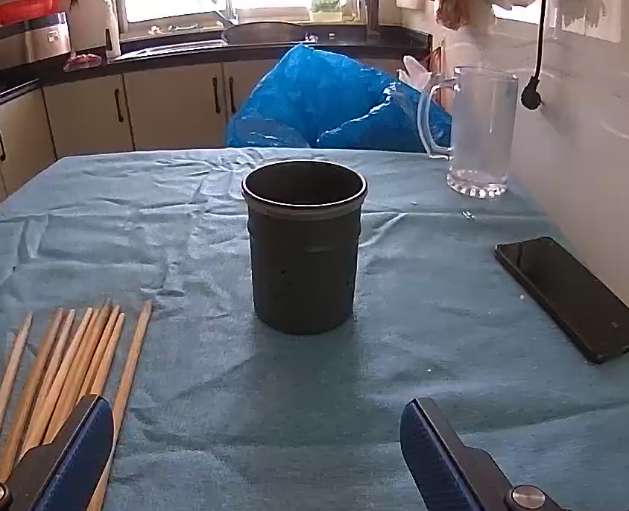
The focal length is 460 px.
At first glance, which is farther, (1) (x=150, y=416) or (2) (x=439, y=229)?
(2) (x=439, y=229)

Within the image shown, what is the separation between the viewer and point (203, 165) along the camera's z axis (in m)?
0.607

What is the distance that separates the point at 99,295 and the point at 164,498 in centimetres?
20.4

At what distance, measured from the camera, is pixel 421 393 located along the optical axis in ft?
0.894

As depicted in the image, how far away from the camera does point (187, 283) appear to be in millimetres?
369

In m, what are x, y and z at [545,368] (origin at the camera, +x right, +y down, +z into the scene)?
(0.166, 0.076, 0.289)

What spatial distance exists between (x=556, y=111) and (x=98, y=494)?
0.773 metres

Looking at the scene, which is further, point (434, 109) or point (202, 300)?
point (434, 109)

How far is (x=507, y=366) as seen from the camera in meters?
0.292

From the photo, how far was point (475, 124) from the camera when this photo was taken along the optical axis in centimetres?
50.7

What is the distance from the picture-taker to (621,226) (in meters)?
0.496

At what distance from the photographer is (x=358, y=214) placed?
0.291m

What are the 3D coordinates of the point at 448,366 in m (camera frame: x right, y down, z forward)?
(0.091, 0.073, 0.292)

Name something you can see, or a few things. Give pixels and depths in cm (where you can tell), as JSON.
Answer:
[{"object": "clear glass jug", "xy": [475, 133]}, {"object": "black phone", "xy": [569, 297], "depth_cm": 34.7}, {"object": "dark cup", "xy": [304, 245], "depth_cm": 28.1}, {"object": "blue plastic bag", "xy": [323, 100], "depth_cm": 89.3}]

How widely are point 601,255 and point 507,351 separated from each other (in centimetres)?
35.8

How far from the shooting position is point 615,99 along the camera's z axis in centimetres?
48.3

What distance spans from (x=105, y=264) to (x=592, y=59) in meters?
0.674

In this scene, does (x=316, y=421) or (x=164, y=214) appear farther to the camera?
(x=164, y=214)
